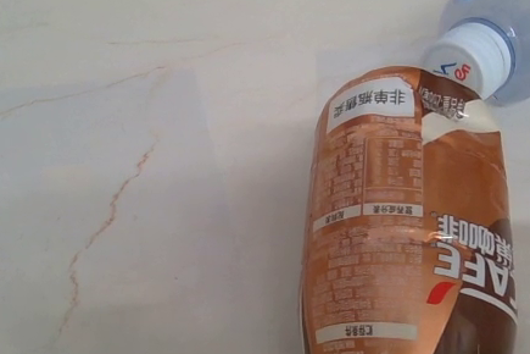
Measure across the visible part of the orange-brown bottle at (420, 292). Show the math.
Actual size ~ 5.2 cm
Edges: (302, 292), (513, 292)
Size in pixels = 513 - 302 = 211 px
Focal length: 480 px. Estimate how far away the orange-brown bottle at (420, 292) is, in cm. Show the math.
Depth = focal length * actual size / size in pixels = 480 * 5.2 / 211 = 11.8 cm
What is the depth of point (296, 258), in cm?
18.3
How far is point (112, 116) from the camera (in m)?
0.247
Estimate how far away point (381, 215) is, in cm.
12.1
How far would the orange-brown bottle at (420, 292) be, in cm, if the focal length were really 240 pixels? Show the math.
Depth = focal length * actual size / size in pixels = 240 * 5.2 / 211 = 5.9 cm
